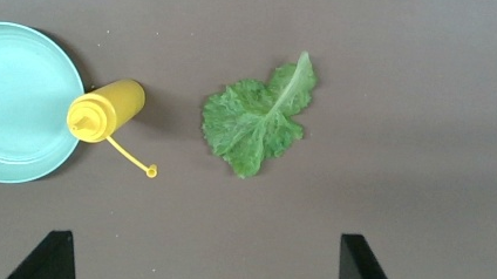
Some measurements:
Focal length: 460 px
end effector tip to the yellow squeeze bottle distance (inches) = 11.2
